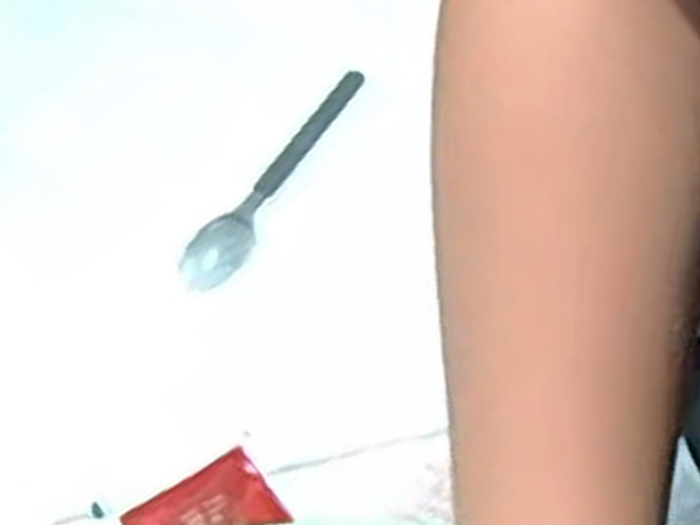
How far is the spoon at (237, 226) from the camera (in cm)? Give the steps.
Edges: (365, 79), (180, 277)
Actual span parallel to the image plane ≈ 14.3 cm
Apparent span = sqrt((365 - 180)^2 + (277 - 79)^2) = 271 px
Focal length ≈ 1390 px
Distance = focal length * actual span / apparent span = 1390 * 14.3 / 271 = 73.3 cm
